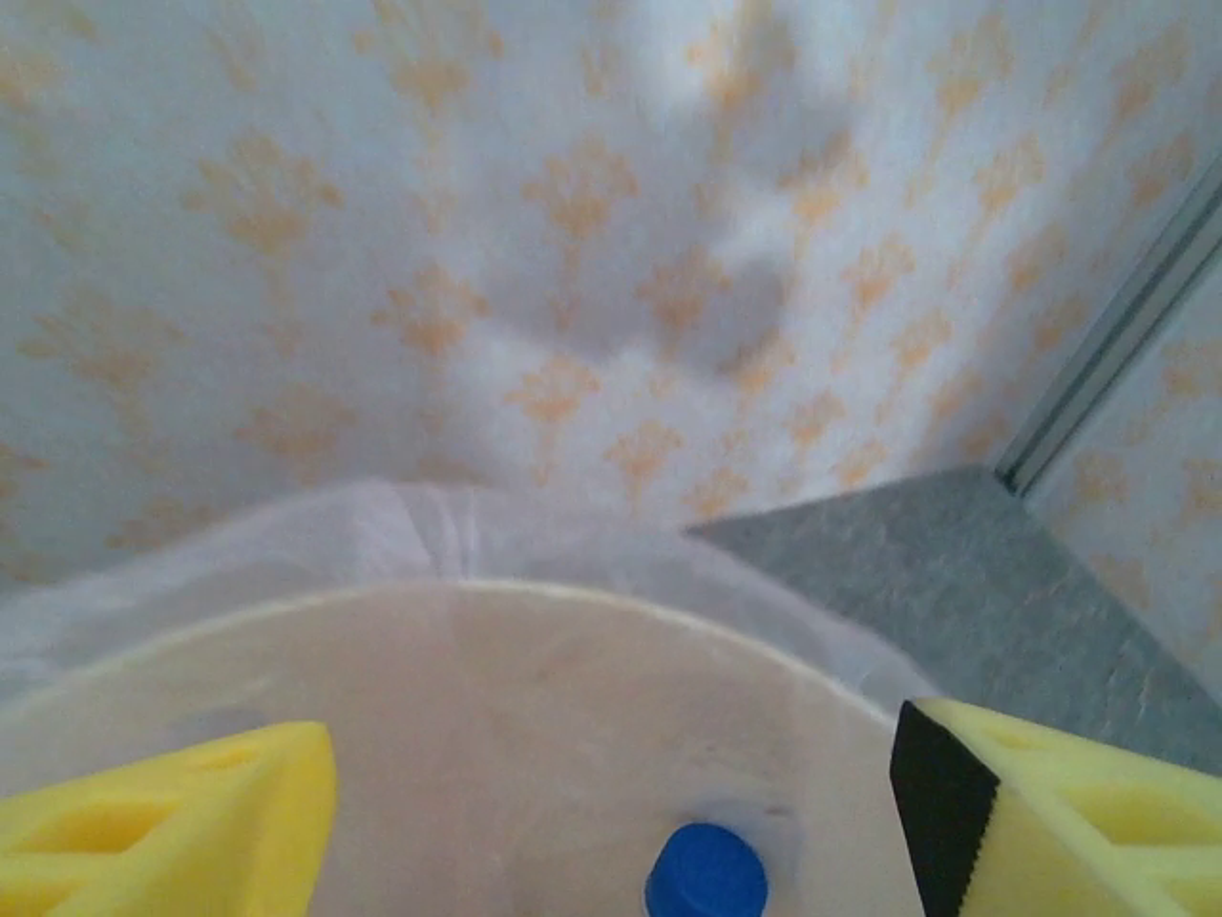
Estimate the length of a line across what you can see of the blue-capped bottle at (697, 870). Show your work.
Real size ~ 3.1 cm
Opposite edges: (652, 870), (764, 870)
Size in pixels = 764 - 652 = 112 px
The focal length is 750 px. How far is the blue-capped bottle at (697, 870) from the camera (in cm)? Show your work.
Distance from the camera = focal length * real size / size in pixels = 750 * 3.1 / 112 = 20.8 cm
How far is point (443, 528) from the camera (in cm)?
16.9
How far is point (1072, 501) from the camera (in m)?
0.696
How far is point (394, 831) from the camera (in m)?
0.244
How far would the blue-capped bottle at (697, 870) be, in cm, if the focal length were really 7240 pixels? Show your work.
Distance from the camera = focal length * real size / size in pixels = 7240 * 3.1 / 112 = 200.4 cm
